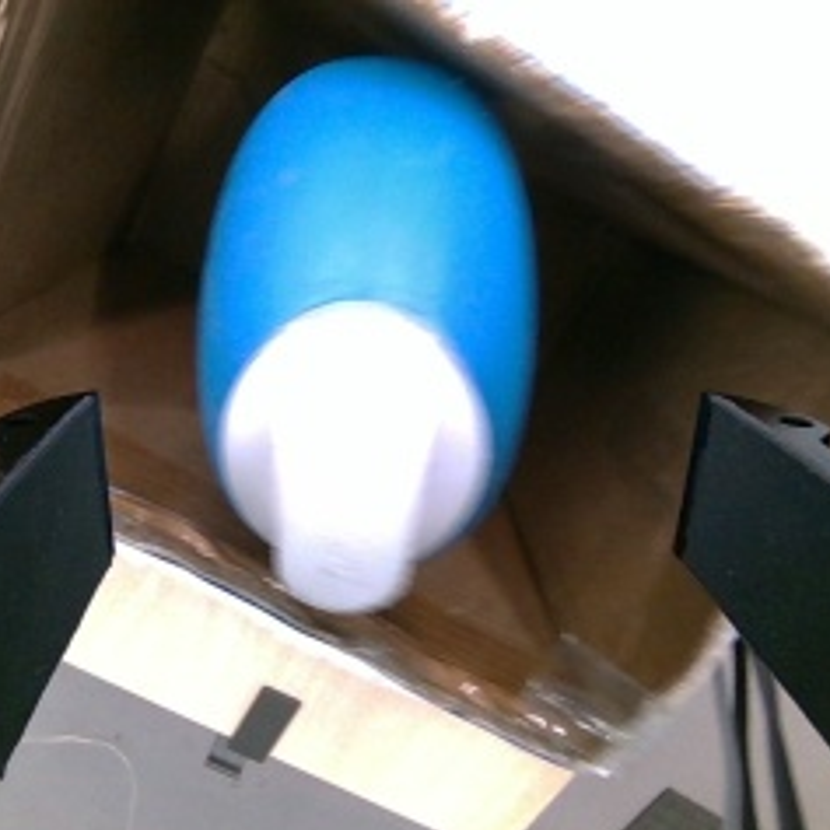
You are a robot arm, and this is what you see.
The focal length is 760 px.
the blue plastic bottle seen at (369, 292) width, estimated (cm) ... 5.2
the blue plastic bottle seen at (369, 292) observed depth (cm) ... 10.1
